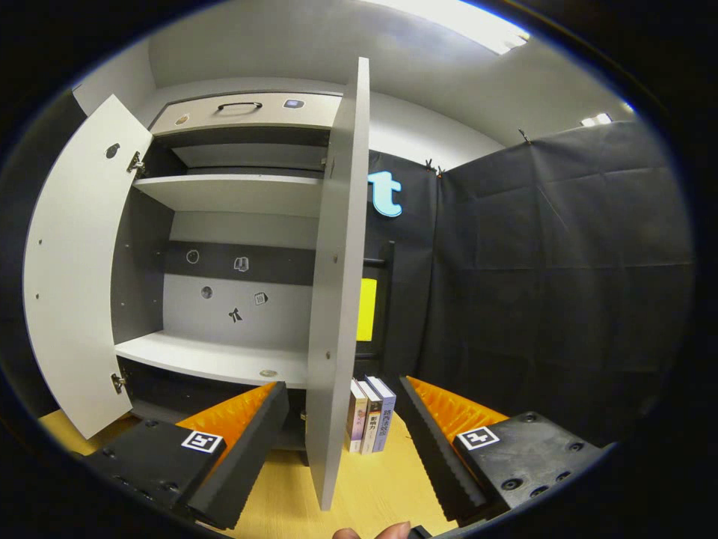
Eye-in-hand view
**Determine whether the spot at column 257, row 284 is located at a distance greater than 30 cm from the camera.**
yes

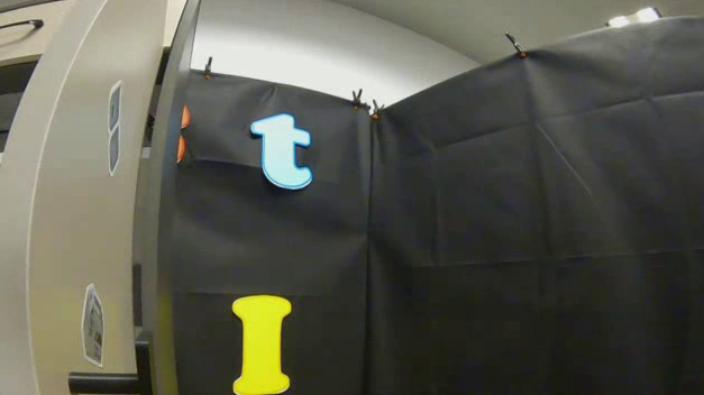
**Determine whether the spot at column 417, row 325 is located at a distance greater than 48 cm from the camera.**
yes

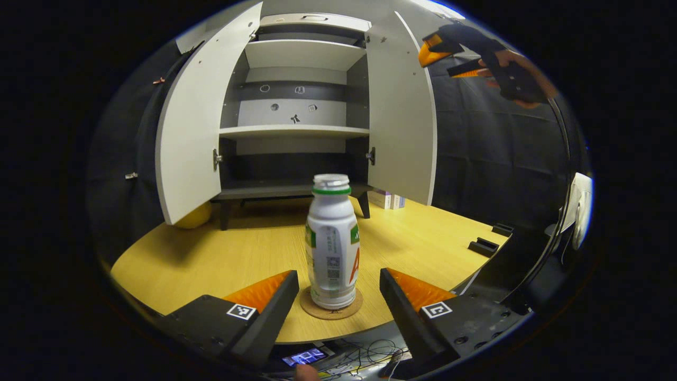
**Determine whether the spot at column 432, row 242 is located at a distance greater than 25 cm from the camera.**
yes

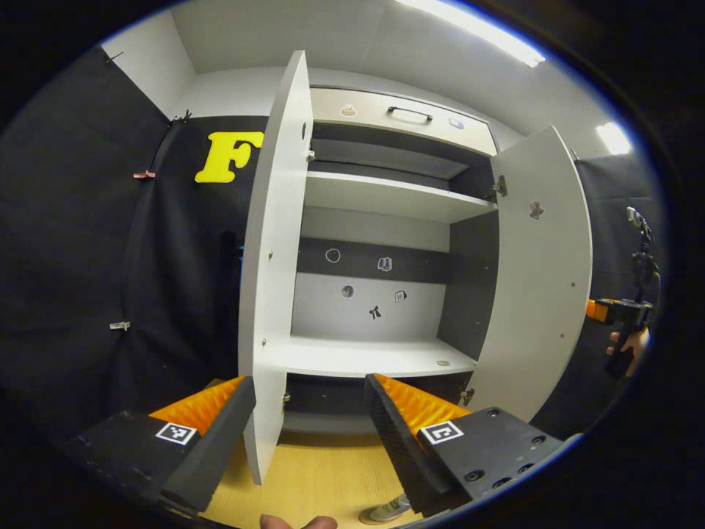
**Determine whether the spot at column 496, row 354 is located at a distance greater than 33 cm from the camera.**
yes

